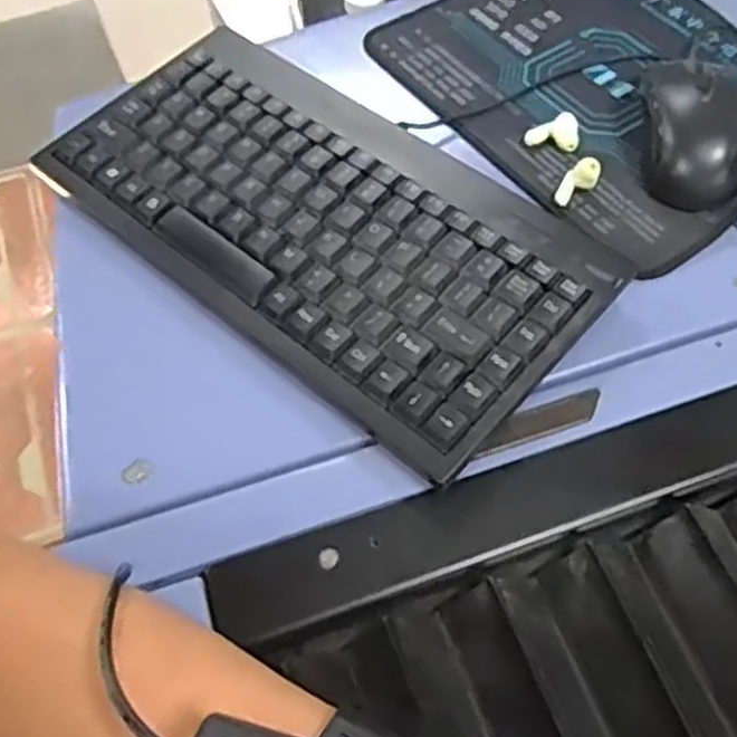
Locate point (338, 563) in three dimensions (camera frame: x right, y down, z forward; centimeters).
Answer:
(-1.1, 7.9, 36.0)

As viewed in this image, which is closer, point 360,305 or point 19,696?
point 19,696

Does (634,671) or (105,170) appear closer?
(634,671)

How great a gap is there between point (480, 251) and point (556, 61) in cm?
18.3

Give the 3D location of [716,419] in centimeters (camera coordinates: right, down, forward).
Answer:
(16.1, 2.3, 39.2)

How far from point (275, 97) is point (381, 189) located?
9.2cm

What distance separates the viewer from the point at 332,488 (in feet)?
1.238

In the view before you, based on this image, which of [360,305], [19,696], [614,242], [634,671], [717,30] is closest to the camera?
[19,696]

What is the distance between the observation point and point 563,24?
1.801ft

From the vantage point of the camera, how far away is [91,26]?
1.068m

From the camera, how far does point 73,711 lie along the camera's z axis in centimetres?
28.3

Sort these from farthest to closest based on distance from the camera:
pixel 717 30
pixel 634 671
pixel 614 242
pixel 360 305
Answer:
pixel 717 30 > pixel 614 242 > pixel 360 305 > pixel 634 671

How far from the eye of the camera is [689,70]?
473 mm

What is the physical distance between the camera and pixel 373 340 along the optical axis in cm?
39.4

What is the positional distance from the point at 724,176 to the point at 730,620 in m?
0.229

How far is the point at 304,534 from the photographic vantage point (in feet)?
1.202

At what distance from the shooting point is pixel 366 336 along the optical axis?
1.298 feet

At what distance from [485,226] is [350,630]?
0.652 feet

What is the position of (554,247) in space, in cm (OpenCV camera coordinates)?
(9.1, -6.0, 41.4)

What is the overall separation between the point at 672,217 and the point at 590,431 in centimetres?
13.9

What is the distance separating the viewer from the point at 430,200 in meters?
0.433

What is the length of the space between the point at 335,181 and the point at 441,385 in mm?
133

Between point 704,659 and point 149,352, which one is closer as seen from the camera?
point 704,659
